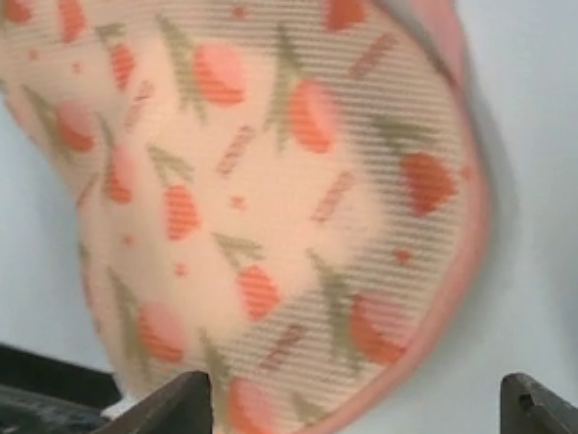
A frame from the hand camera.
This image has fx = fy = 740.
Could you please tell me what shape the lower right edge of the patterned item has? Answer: Rounded, a smooth curve
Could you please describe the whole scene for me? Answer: A pale peach mesh or fabric item with a printed pattern of red-orange flowers and green leaves fills much of the view, edged with a pink border. It is above a plain light-coloured surface, with dark gripper tips at the bottom and a dark object in the lower left corner.
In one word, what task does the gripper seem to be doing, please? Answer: Grasping
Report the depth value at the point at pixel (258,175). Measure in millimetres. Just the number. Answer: 297
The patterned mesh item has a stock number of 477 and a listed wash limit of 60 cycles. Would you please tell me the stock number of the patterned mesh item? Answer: 477
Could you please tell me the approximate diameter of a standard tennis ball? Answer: About 6.7 cm
